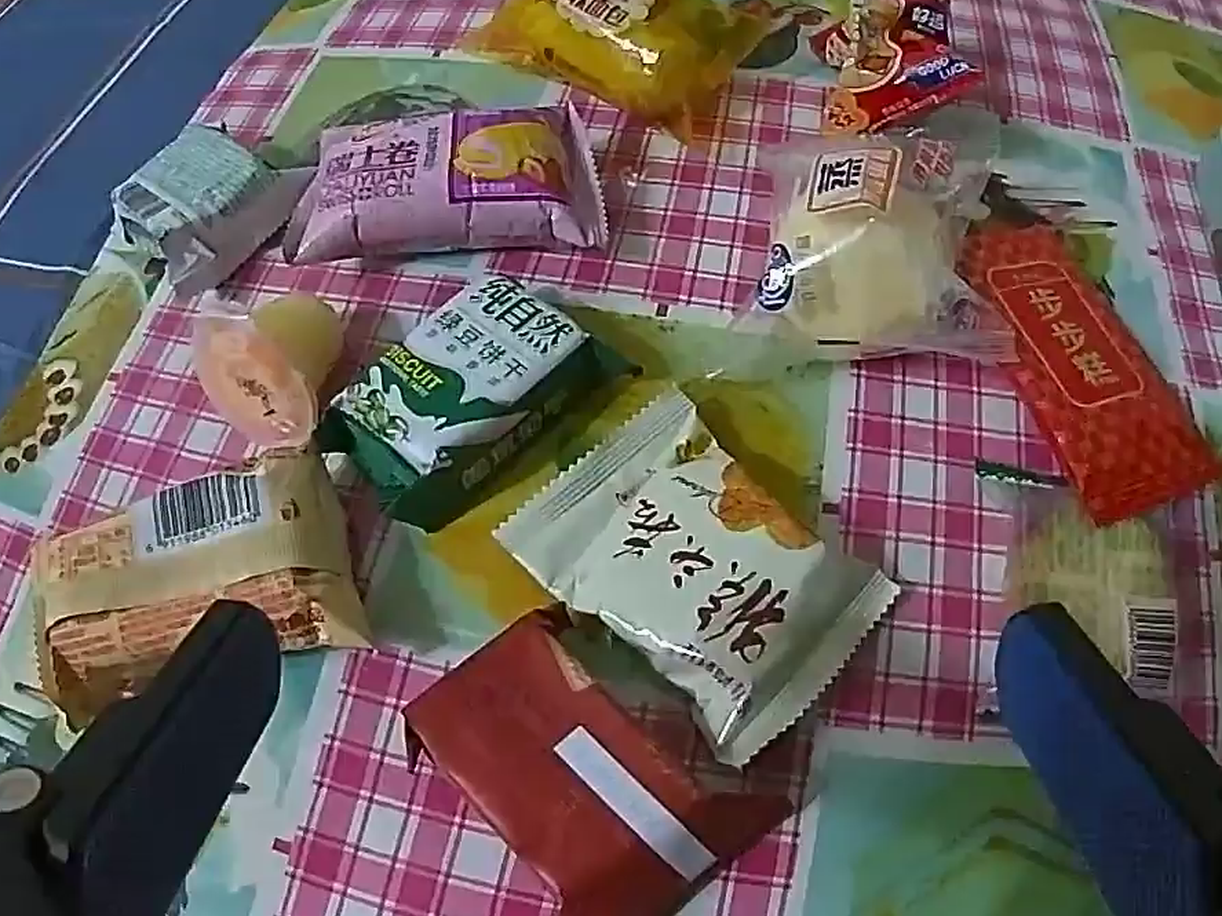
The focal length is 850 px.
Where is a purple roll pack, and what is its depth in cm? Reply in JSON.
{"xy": [447, 186], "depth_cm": 26.2}
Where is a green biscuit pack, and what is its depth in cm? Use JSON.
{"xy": [474, 400], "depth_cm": 22.5}
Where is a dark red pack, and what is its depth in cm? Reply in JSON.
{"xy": [598, 785], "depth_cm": 16.7}
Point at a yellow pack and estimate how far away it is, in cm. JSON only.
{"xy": [626, 28], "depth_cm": 29.2}
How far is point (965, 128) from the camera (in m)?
0.321
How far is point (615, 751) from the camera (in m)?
0.172
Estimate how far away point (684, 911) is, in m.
0.170
